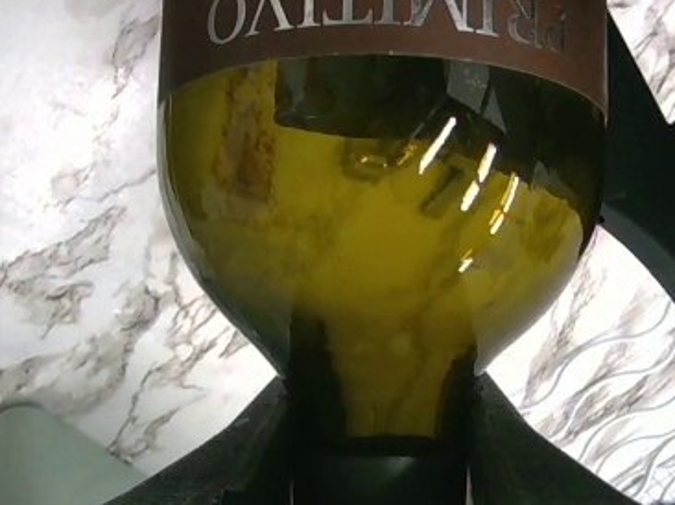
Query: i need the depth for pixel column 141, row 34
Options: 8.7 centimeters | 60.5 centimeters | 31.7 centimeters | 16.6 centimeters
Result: 31.7 centimeters
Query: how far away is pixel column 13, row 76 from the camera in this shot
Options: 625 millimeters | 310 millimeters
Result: 310 millimeters
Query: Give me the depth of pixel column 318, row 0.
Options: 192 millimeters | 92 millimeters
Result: 92 millimeters
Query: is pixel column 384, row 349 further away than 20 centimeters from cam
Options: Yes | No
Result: No
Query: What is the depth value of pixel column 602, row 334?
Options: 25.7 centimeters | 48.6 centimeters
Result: 48.6 centimeters
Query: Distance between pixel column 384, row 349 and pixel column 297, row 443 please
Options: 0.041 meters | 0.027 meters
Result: 0.027 meters
